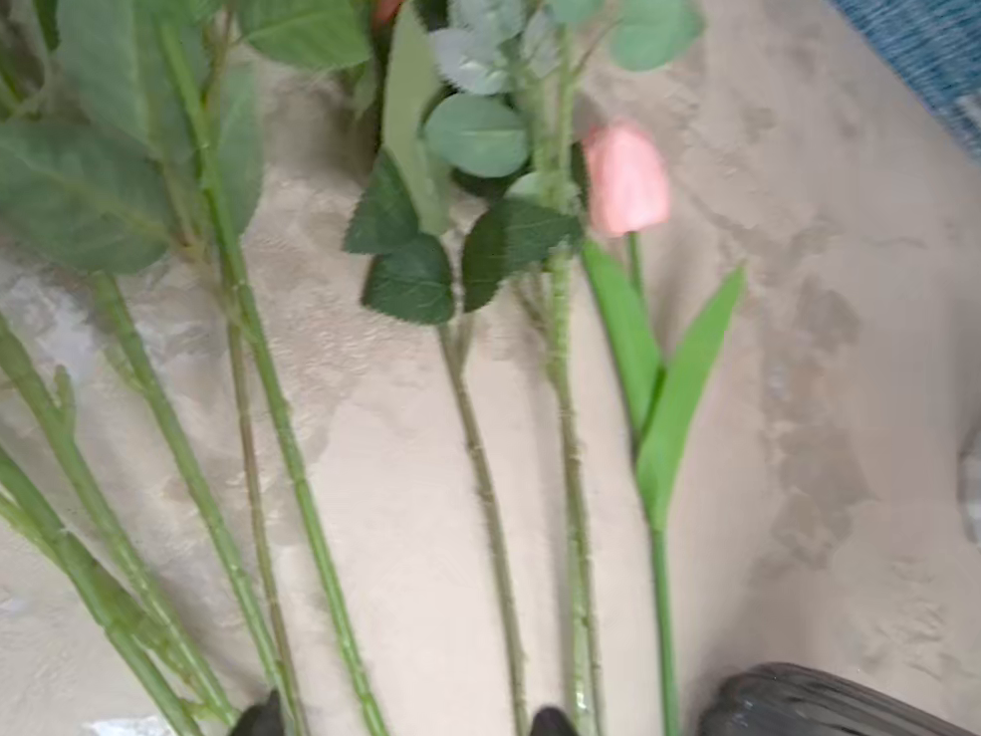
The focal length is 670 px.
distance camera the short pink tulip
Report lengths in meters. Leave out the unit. 0.262
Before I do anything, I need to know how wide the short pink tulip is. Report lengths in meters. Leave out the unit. 0.030
